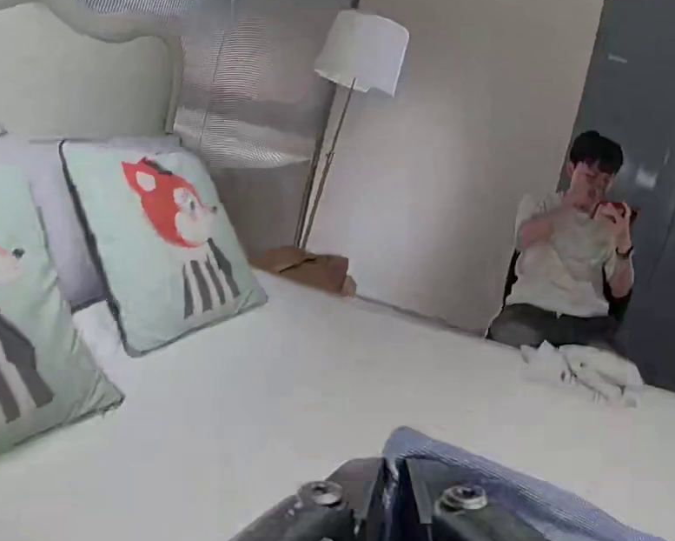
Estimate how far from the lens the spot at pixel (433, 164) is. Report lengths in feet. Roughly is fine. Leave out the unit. 9
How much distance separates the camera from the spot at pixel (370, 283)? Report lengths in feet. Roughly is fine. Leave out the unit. 10
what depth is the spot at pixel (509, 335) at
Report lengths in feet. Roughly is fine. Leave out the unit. 5
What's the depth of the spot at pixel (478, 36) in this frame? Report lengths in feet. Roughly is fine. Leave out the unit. 8
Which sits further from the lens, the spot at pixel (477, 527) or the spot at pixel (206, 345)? spot at pixel (206, 345)
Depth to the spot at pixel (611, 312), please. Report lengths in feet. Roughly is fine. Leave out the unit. 5
